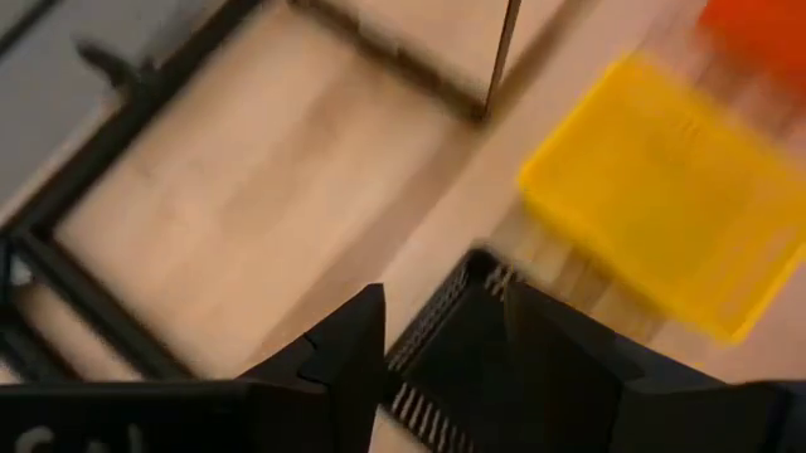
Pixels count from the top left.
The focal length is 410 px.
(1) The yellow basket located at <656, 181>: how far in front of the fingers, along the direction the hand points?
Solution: Roughly 19.1 cm ahead of the tips.
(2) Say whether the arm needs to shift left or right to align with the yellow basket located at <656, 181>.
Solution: right
